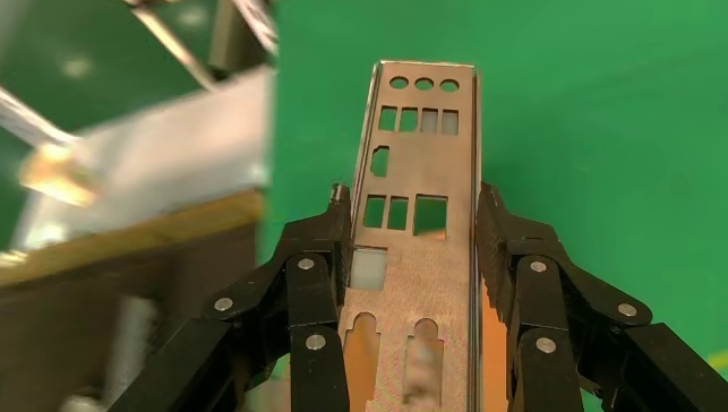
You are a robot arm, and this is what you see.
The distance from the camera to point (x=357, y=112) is 0.517 m.
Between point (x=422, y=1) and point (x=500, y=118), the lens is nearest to point (x=500, y=118).
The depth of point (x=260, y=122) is 0.739 m.
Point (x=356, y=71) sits 0.548 m from the camera.
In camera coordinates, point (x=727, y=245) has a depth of 0.342 m.
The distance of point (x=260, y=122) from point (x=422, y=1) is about 0.302 m.
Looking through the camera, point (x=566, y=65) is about 0.462 m away.
